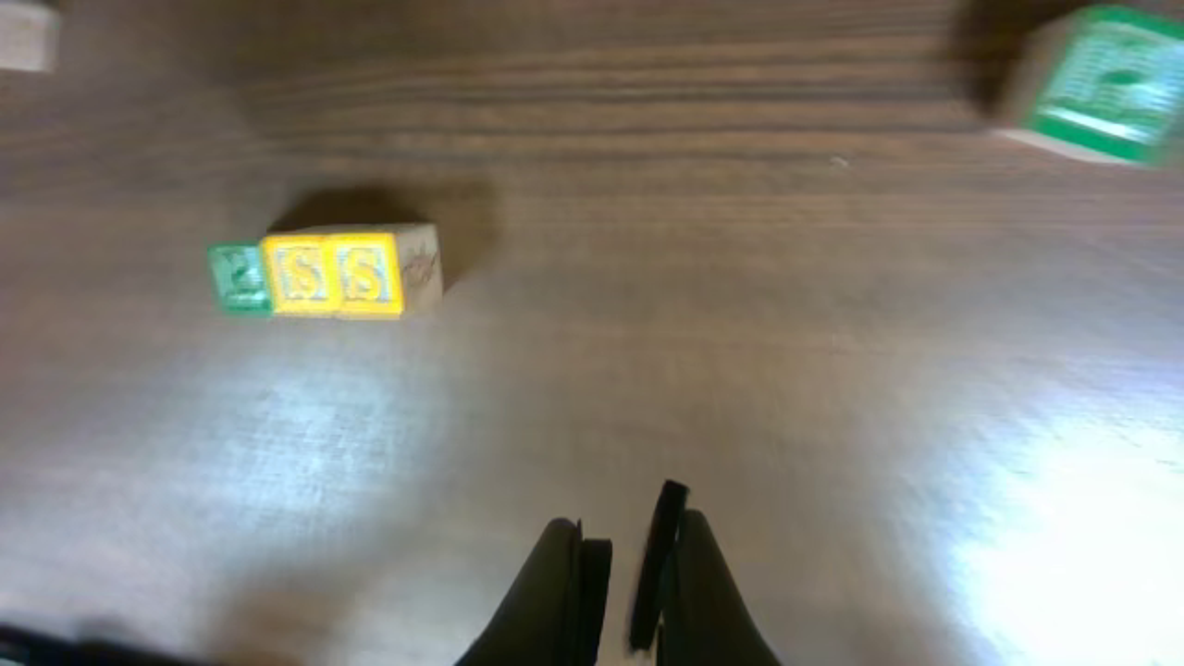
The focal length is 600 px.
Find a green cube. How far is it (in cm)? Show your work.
Location: (235, 259)
Edges: (232, 244), (246, 315)
Size in pixels = sqrt((246 - 232)**2 + (315 - 244)**2) = 72 px
Real size ~ 3.0 cm
Depth = focal length * real size / size in pixels = 600 * 3.0 / 72 = 25.0 cm
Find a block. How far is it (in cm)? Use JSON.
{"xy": [1096, 93], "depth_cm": 14.8}
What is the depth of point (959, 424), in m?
0.211
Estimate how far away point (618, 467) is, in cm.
25.6
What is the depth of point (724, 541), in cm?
25.2
